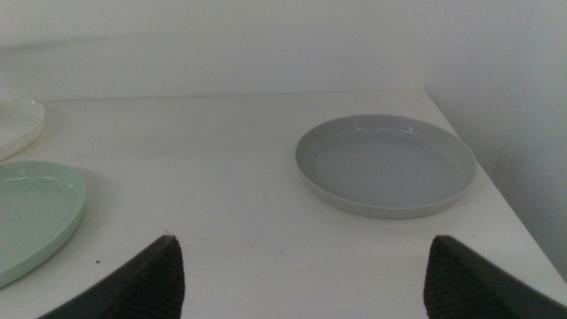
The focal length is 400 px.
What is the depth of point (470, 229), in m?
0.352
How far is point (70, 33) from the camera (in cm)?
57.9
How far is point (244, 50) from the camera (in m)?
0.589
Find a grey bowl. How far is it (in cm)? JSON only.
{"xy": [384, 164], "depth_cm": 43.9}
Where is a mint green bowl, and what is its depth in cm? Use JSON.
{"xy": [32, 217], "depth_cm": 37.8}
